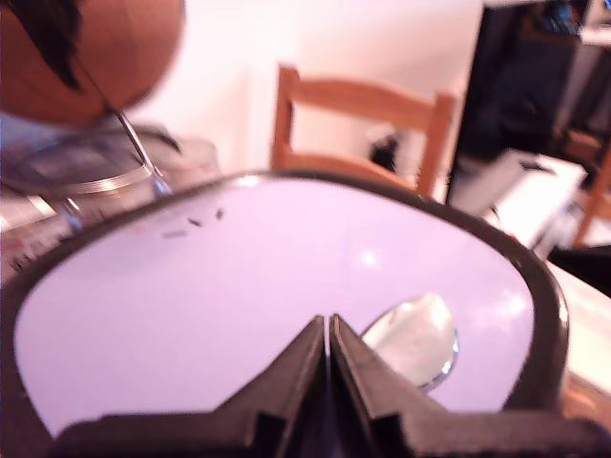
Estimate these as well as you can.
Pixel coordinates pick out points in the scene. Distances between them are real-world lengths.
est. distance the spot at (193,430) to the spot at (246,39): 0.83m
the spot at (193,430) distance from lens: 0.06m
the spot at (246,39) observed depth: 0.79m
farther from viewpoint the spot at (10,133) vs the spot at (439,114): The spot at (439,114)
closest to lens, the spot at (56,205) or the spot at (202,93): The spot at (56,205)
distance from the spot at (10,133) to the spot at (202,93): 0.31m
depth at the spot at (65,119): 0.44m
